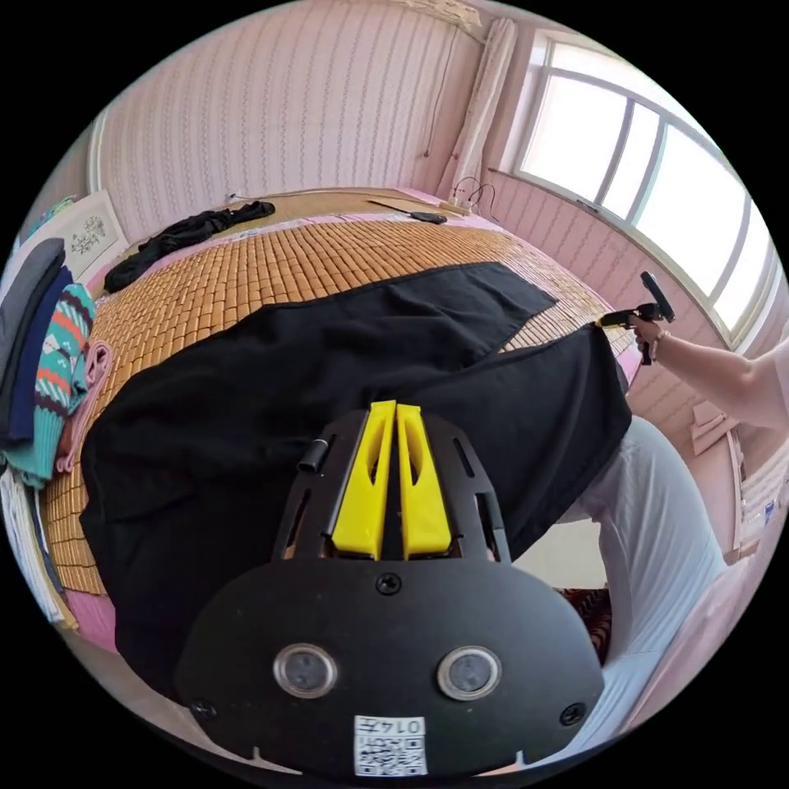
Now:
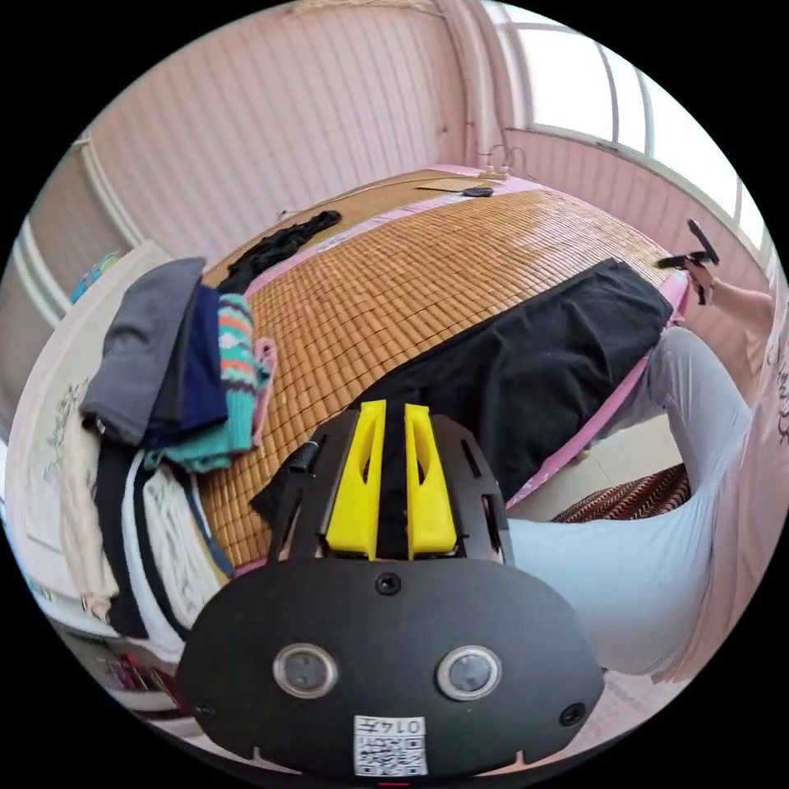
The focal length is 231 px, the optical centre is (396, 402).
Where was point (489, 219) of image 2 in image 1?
[423, 244]
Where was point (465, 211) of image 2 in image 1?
[400, 231]
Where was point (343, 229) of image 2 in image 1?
[264, 224]
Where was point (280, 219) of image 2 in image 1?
[226, 202]
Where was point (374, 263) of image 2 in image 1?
[257, 266]
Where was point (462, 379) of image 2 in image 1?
[244, 470]
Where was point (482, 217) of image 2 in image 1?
[416, 240]
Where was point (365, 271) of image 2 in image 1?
[241, 274]
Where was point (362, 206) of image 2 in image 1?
[301, 206]
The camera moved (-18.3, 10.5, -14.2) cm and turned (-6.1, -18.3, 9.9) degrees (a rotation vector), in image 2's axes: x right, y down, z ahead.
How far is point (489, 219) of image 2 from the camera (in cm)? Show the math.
Match in image 1: (423, 244)
Lens distortion: too large to triangulate
Estimated depth ≈ 70.9 cm
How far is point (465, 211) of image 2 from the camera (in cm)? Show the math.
Match in image 1: (400, 231)
Lens distortion: too large to triangulate
Estimated depth ≈ 77.9 cm
